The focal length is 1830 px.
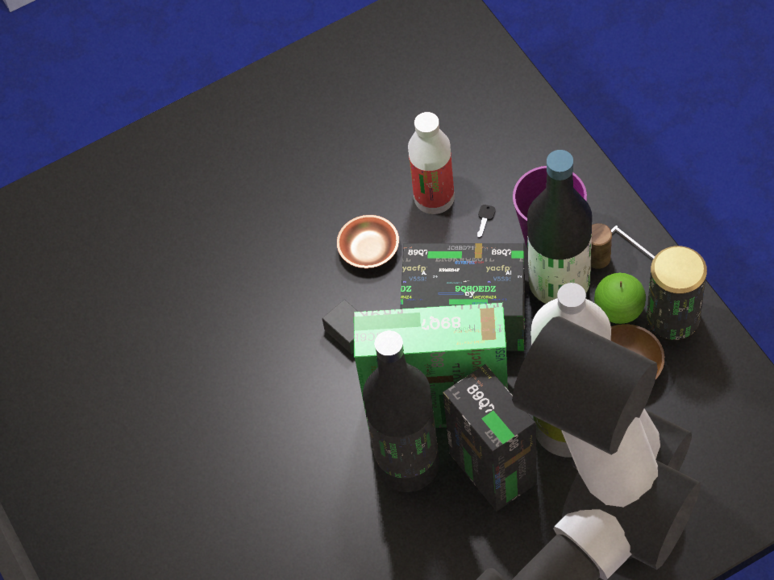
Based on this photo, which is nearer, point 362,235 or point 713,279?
point 362,235

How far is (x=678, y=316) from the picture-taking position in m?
2.209

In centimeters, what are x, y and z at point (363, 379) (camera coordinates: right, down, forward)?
(-2.7, 10.3, 211.3)

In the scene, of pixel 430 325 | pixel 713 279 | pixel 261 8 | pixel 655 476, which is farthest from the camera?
pixel 261 8

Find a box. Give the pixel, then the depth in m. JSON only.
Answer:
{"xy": [468, 279], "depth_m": 2.228}

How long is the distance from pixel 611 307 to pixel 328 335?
0.357m

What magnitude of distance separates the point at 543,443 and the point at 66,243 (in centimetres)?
69.0

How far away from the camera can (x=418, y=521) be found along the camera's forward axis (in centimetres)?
216.7

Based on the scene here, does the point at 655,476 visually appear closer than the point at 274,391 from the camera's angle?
Yes

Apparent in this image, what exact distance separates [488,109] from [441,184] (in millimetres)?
186

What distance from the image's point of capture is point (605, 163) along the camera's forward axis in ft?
7.894

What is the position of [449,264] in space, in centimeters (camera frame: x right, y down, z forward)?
(7.7, -3.1, 224.1)

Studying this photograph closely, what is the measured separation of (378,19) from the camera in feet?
8.393

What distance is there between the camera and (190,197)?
243.0 centimetres

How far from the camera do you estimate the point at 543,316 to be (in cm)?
200.2

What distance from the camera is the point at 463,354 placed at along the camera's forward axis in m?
2.068

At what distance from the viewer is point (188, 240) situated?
239.5 cm

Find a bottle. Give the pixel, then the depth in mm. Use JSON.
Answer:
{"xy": [430, 166], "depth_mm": 2292}

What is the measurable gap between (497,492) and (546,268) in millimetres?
276
